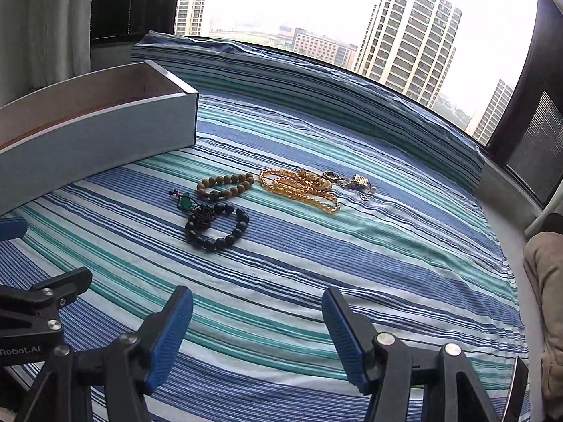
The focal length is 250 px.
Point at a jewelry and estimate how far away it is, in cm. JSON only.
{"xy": [245, 180], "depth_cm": 35.1}
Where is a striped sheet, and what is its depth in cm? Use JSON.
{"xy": [256, 390], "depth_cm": 17.6}
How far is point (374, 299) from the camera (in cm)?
25.6
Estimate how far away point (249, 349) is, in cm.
20.3
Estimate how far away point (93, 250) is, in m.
0.234
